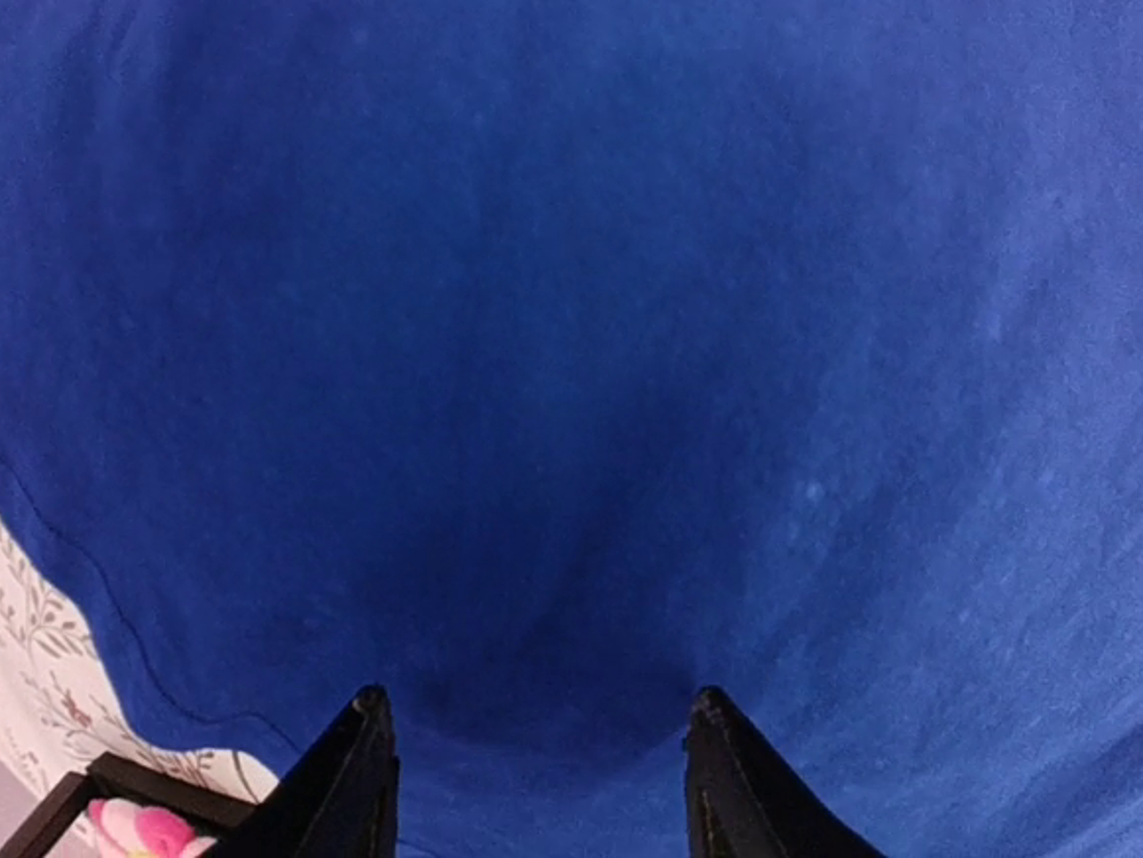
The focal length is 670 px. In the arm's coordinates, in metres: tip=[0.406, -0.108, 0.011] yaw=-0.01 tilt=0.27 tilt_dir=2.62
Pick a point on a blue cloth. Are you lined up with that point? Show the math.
Blue cloth: pixel (541, 325)
Where the gripper would land: (555, 682)
Error right in the image ≈ -0.003 m
Error up in the image ≈ 0.059 m
Image right, in the arm's axes = (cos(yaw), sin(yaw)) = (cos(-0.01), sin(-0.01)) = (1.000, -0.010)
Image up, in the arm's axes = (-sin(yaw), cos(yaw)) = (0.010, 1.000)
Move = error right · image right + error up · image up = -0.003 · (1.000, -0.010) + 0.059 · (0.010, 1.000) = (-0.002, 0.059) m
Target = tip + move = (0.406, -0.108) + (-0.002, 0.059) = (0.404, -0.049) m
Distance to move = √((-0.002)² + 0.059²) = 0.059 m
Lined up (within 0.02 m)? 0.059 ≥ 0.02, so no
